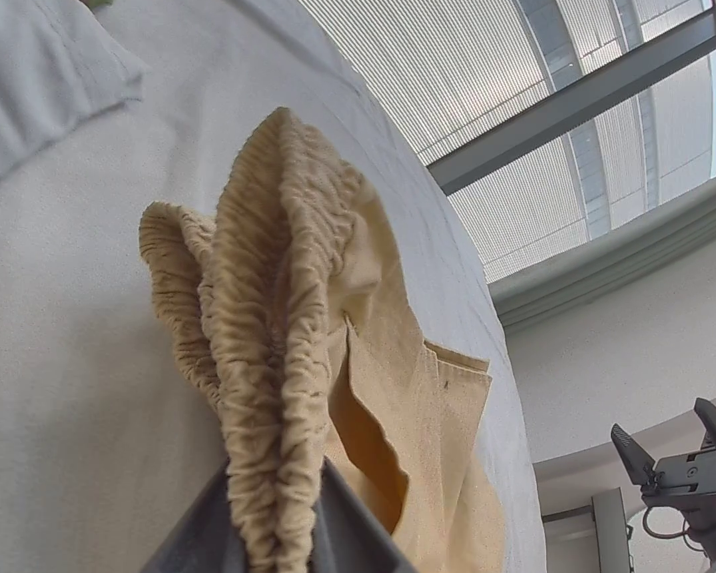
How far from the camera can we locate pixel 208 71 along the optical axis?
229mm

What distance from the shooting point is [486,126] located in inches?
53.01

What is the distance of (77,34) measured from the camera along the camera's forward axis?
0.10 m

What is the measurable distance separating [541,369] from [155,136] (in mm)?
2030

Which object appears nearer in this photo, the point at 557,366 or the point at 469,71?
the point at 469,71

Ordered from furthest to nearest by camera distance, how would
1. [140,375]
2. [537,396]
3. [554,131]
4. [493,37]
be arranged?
[537,396] → [554,131] → [493,37] → [140,375]

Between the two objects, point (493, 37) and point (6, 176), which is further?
point (493, 37)

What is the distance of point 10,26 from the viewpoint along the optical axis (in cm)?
6.5

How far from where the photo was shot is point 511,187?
4.799ft

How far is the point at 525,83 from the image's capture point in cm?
120.6

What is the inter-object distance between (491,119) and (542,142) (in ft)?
0.72

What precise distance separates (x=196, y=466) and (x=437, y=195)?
3.675ft

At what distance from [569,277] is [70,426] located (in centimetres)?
202.3

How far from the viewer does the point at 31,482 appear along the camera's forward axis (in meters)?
0.06

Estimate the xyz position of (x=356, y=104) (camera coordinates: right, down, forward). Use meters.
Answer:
(0.010, -0.350, 0.626)

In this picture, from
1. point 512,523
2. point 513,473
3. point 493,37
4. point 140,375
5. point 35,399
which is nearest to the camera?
point 35,399

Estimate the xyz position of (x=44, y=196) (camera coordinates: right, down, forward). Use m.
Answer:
(-0.119, -0.035, 0.094)

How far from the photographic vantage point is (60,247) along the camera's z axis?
9.7 cm

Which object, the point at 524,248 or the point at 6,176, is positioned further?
the point at 524,248

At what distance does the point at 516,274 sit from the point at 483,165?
2.159 feet

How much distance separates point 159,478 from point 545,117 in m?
1.57

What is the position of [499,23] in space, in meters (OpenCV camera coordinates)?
(0.542, -0.888, 1.015)

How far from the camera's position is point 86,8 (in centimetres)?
10.4
